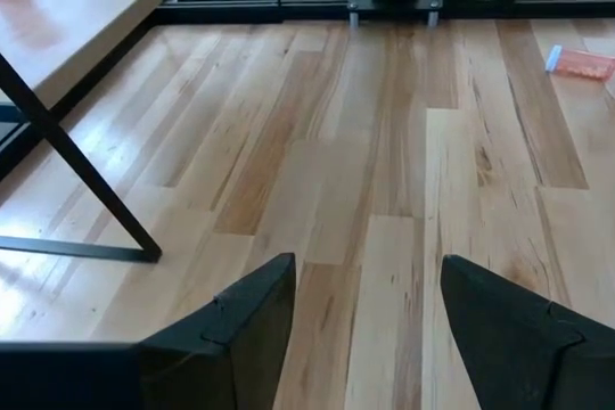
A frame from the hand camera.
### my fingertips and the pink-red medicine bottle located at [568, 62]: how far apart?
413 millimeters.

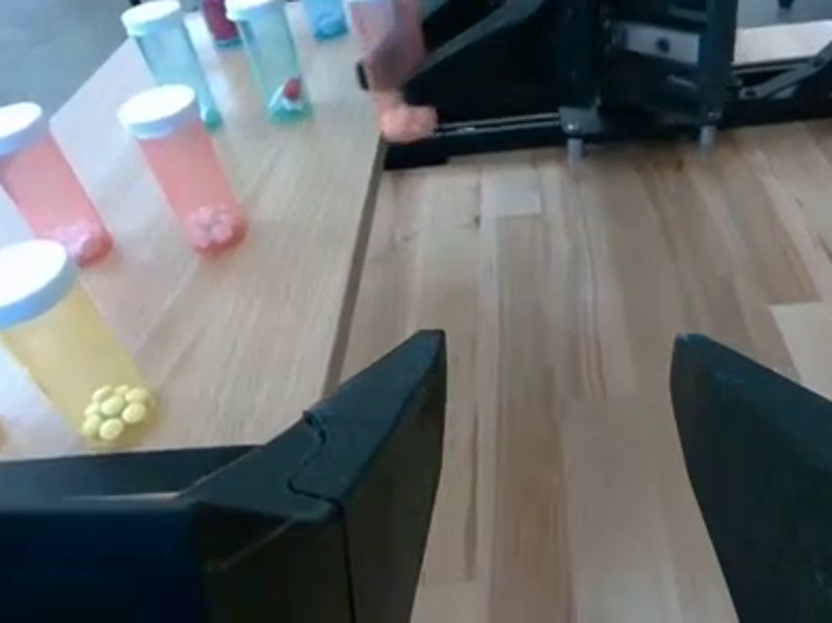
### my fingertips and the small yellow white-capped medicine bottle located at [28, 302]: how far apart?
142 millimeters.

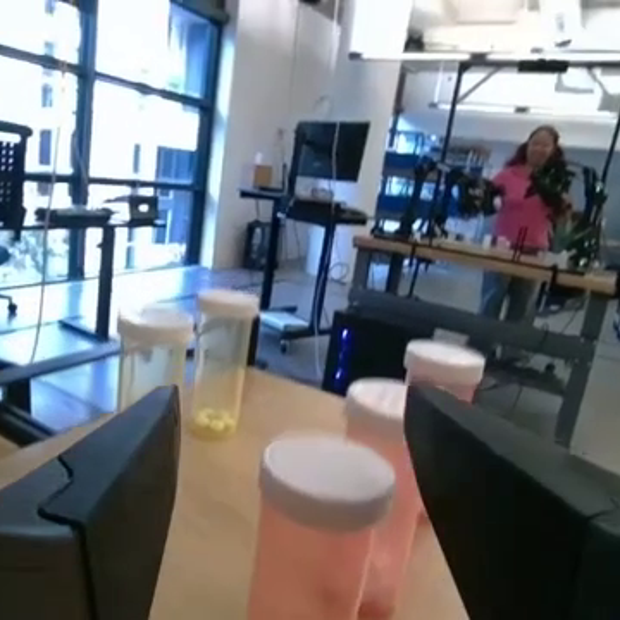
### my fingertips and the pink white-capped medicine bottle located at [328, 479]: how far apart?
15 millimeters.

